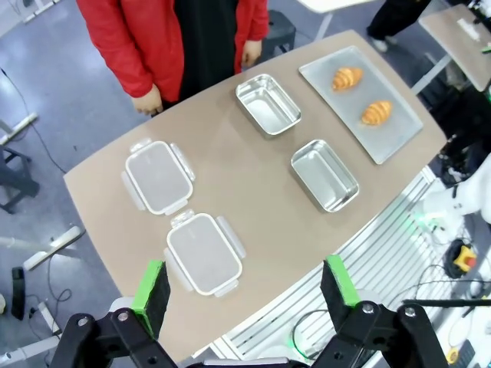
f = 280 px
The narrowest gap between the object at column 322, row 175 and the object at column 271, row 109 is 7 cm.
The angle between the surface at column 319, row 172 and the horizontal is 1 deg.
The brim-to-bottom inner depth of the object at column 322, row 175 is 5 cm.
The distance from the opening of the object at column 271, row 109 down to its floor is 5 cm.
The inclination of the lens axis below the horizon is 72 deg.
